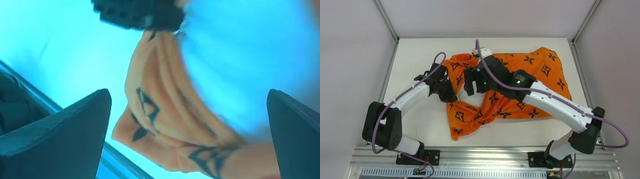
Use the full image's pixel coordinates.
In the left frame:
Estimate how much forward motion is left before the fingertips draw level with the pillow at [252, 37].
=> Approximately 115 millimetres.
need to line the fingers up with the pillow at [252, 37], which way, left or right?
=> For the pillow at [252, 37], it's right.
